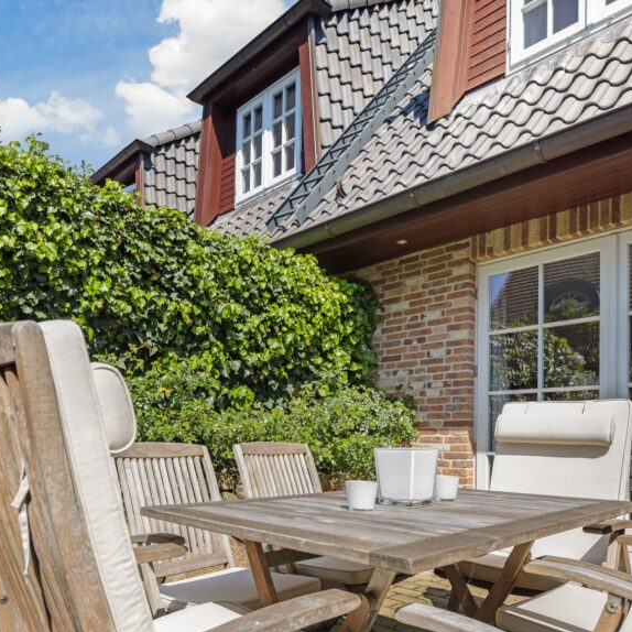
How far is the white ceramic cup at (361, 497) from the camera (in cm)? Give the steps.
Edges: (345, 492), (377, 492)
True span ~ 10.7 cm
Span in pixels = 377 - 345 = 32 px
Focal length ~ 610 px
Depth = focal length * true span / span in pixels = 610 * 10.7 / 32 = 204.0 cm
